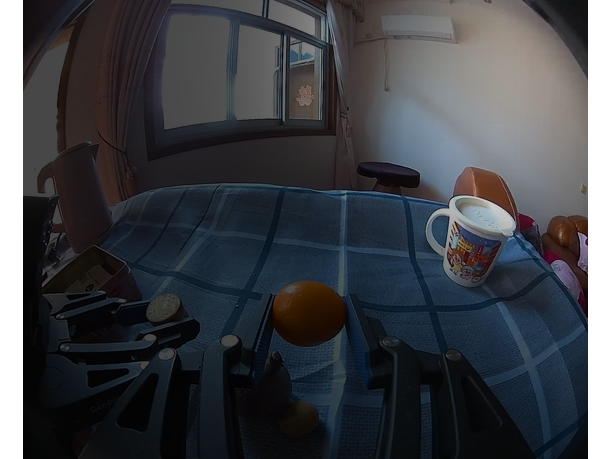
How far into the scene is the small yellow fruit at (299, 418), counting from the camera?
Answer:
9.9cm
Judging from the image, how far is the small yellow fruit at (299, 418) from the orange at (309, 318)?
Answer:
7.1cm
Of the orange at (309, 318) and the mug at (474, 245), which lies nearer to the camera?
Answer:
the orange
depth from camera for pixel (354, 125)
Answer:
218.8cm
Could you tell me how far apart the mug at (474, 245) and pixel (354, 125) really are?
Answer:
243.6cm
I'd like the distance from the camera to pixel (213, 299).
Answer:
21.4cm
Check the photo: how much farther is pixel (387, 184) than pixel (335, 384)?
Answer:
165.2cm
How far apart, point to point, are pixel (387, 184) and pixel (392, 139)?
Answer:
66.3cm
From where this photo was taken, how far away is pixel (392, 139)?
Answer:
201.9cm
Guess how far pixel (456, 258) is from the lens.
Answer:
22.6cm
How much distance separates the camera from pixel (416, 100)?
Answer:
164.3cm
